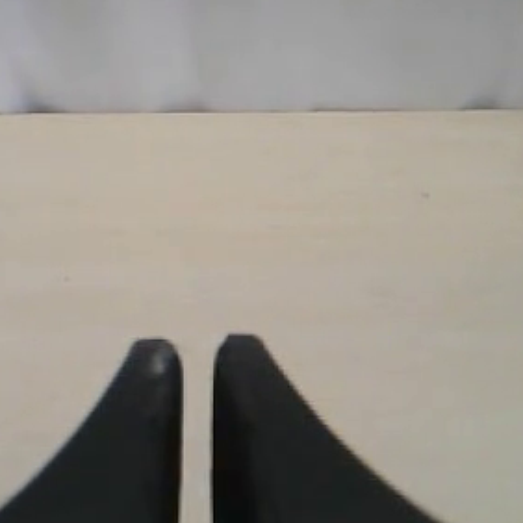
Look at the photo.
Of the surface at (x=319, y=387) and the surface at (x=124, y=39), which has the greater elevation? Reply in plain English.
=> The surface at (x=124, y=39) is higher.
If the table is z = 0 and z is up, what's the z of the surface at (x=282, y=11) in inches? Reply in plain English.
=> It's 3 inches up.
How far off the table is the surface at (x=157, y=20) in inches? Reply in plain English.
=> It's 3 inches up.
